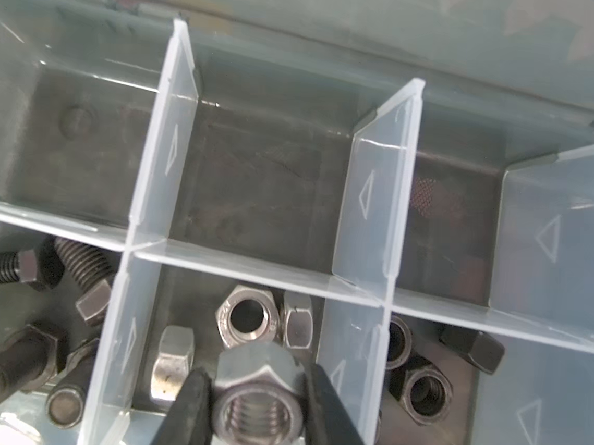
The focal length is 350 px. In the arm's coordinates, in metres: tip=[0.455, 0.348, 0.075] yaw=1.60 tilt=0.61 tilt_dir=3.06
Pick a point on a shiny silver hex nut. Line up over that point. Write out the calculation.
Shiny silver hex nut: at (295, 317)
Where the gripper would land: (253, 392)
Gap right in the picture ≈ 0.017 m
Gap up in the picture ≈ 0.012 m
Picture right, in the arm's axes = (cos(yaw), sin(yaw)) = (cos(1.60), sin(1.60)) = (-0.029, 1.000)
Picture up, in the arm's axes = (-sin(yaw), cos(yaw)) = (-1.000, -0.029)
Move = gap right · picture right + gap up · picture up = 0.017 · (-0.029, 1.000) + 0.012 · (-1.000, -0.029) = (-0.012, 0.017) m
New position = tip + move = (0.455, 0.348) + (-0.012, 0.017) = (0.443, 0.365) m
Distance to move = √((-0.012)² + 0.017²) = 0.021 m
Lined up before moving (within 0.02 m)? 0.021 ≥ 0.02, so no
